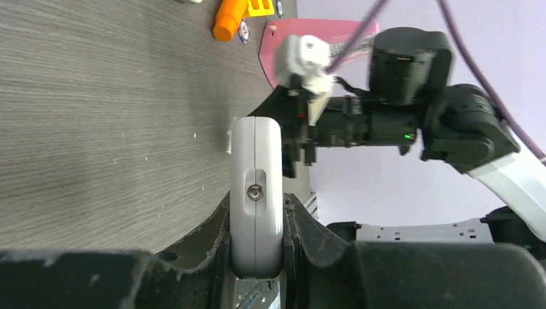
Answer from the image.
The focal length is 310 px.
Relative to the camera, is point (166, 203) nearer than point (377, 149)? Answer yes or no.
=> Yes.
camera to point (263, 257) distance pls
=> 9.4 centimeters.
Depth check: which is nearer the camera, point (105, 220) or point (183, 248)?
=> Point (183, 248).
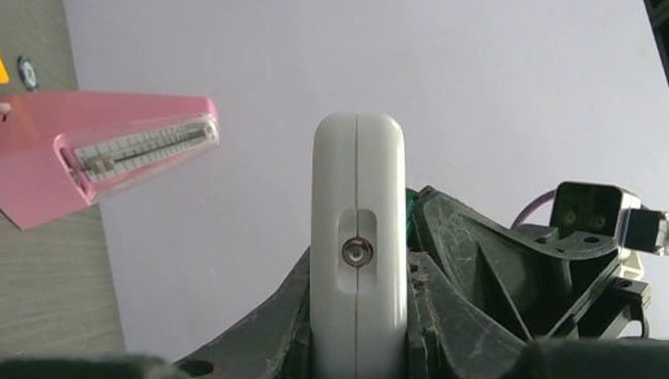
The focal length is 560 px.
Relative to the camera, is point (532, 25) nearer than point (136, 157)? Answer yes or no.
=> No.
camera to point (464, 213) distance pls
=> 21.3 centimeters.
